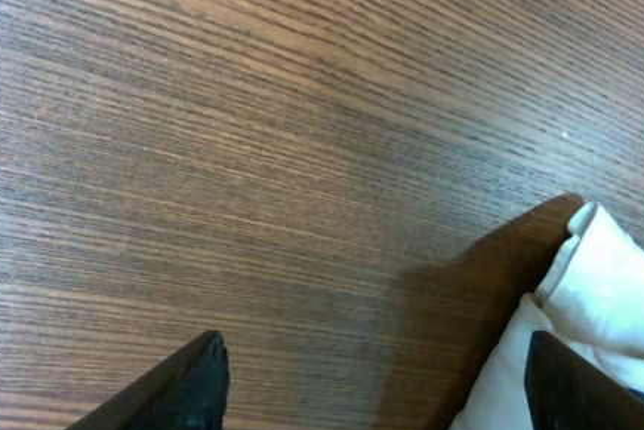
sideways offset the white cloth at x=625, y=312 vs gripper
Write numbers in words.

Eleven centimetres right

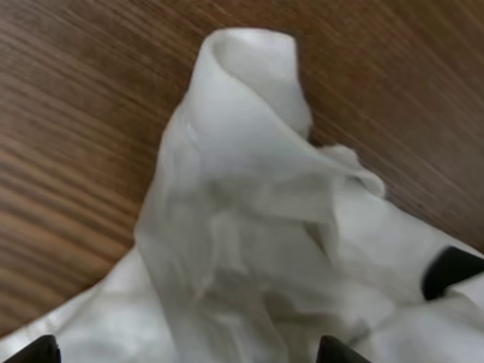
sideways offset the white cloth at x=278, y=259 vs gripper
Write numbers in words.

Three centimetres right

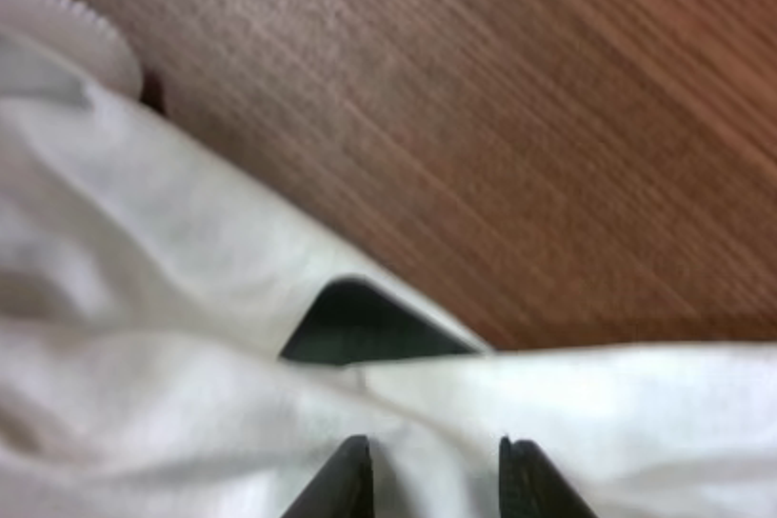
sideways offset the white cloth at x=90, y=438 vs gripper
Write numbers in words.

Six centimetres left

